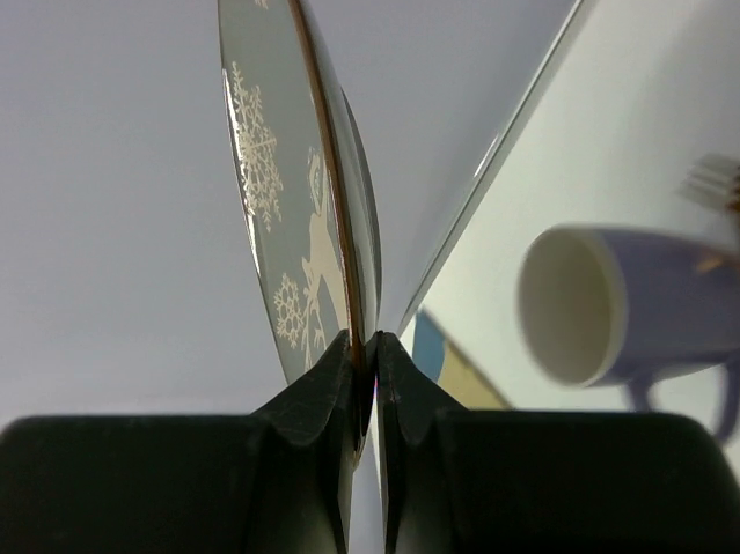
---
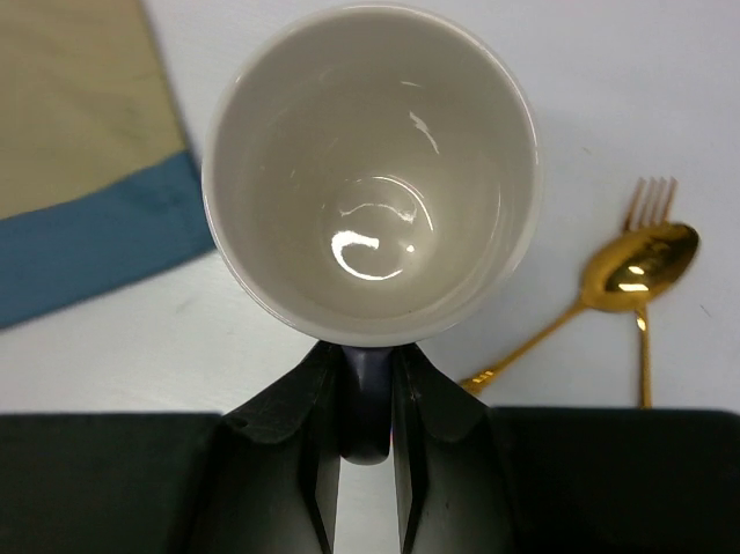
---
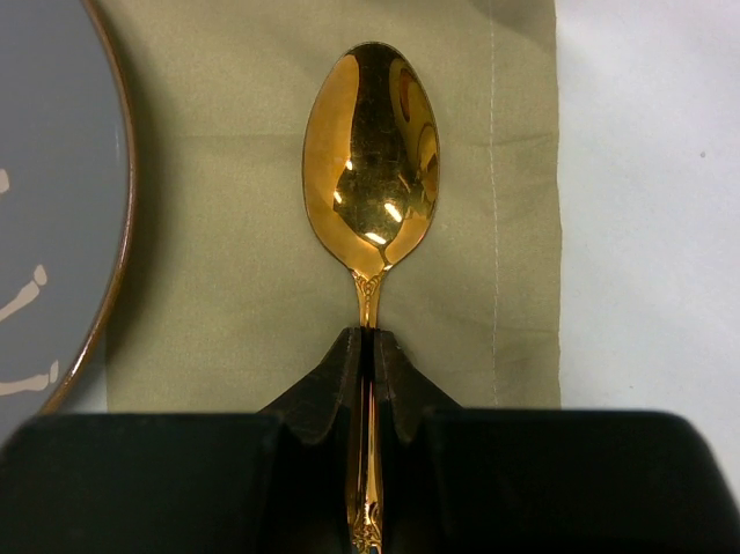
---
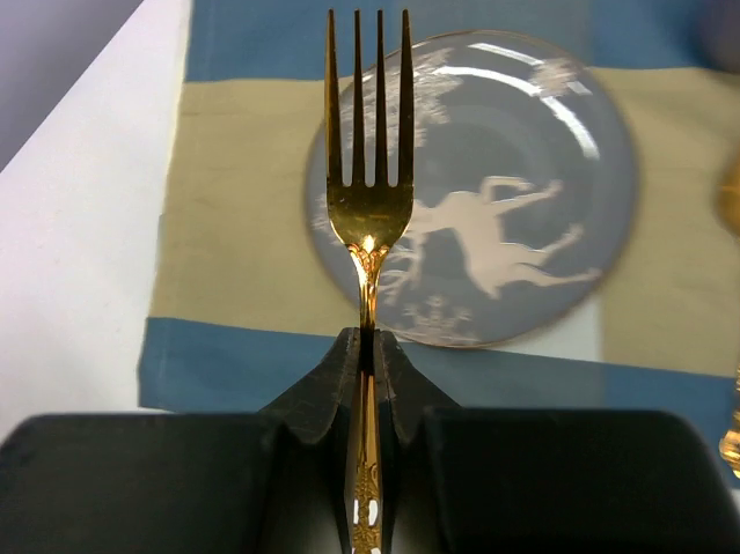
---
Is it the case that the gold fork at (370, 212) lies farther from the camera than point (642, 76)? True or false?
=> False.
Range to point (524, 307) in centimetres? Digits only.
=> 28.8
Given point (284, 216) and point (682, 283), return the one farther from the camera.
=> point (284, 216)
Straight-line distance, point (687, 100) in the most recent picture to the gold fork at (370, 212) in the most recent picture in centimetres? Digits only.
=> 27.4
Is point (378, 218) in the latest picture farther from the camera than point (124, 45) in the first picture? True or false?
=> False.
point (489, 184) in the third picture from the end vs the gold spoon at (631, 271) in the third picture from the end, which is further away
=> gold spoon at (631, 271) in the third picture from the end
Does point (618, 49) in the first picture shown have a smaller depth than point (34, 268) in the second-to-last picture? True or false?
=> False.
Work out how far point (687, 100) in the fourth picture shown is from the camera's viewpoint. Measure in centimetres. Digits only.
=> 29.3
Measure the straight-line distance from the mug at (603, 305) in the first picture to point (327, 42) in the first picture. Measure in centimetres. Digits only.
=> 29.8
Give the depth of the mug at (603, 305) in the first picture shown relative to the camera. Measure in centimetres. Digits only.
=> 25.3
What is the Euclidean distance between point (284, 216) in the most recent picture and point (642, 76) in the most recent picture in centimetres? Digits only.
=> 26.4
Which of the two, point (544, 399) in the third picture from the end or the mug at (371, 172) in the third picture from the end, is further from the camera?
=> point (544, 399) in the third picture from the end
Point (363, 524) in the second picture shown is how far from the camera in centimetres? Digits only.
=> 26.1
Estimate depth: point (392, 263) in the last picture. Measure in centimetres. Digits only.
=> 31.4
